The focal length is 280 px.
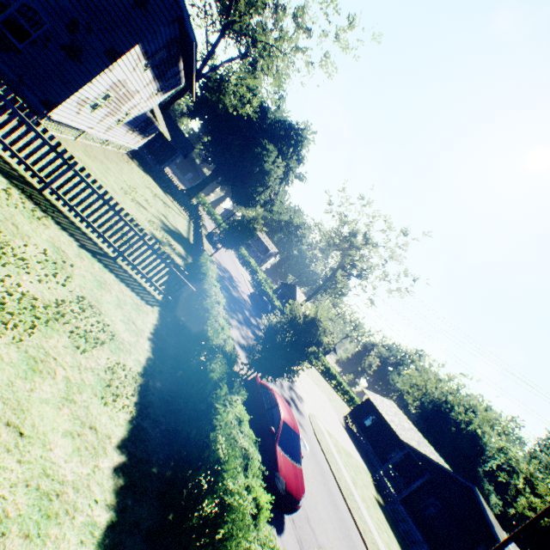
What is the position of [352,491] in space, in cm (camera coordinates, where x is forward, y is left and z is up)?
(1722, -487, -1353)

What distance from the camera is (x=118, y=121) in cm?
1903

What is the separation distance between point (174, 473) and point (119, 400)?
6.60 feet

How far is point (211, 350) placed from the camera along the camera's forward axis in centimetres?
877

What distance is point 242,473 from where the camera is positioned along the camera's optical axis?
5277mm

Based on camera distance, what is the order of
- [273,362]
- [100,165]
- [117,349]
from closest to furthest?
[117,349]
[273,362]
[100,165]

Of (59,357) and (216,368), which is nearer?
(59,357)

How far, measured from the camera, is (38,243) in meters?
7.45

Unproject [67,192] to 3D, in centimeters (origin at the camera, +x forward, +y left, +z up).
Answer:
(962, 726, 290)

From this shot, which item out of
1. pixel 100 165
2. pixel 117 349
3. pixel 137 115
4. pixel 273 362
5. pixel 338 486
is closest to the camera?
pixel 117 349

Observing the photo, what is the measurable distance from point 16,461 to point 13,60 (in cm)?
1484

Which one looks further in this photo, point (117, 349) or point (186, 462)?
point (117, 349)

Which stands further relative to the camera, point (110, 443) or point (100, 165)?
point (100, 165)

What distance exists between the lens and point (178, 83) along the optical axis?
20.0 meters

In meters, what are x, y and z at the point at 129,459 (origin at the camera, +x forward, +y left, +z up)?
(5.49, 2.91, -3.68)

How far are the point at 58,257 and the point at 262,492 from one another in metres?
7.95

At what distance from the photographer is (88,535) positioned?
4070mm

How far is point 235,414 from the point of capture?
23.5 feet

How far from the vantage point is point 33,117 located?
8727 mm

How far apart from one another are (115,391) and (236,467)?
129 inches

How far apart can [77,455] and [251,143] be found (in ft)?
159

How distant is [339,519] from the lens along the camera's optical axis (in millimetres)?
12594

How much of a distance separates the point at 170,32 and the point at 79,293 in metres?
12.8
